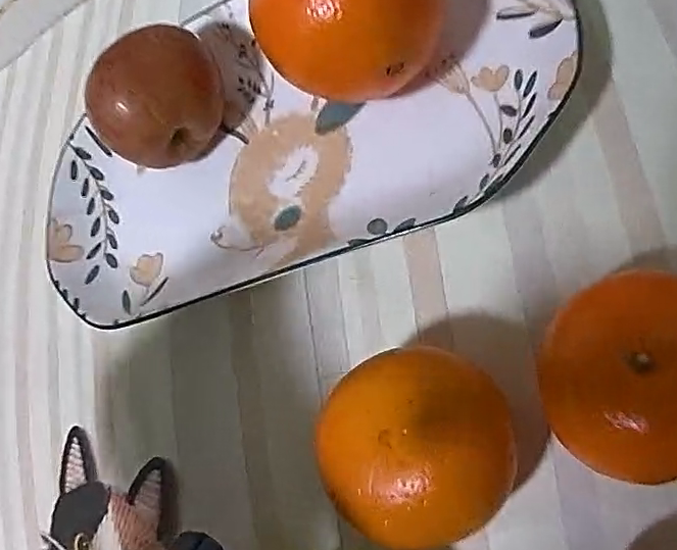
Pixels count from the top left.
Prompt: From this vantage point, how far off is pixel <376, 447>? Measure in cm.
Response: 17.5 centimetres

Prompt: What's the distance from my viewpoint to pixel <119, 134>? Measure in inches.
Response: 10.6 inches

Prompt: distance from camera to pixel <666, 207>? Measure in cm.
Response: 19.9 centimetres

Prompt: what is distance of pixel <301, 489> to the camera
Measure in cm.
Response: 23.9 centimetres

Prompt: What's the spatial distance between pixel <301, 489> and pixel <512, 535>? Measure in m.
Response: 0.085 metres

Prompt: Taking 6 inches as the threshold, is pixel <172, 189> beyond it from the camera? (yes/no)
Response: yes

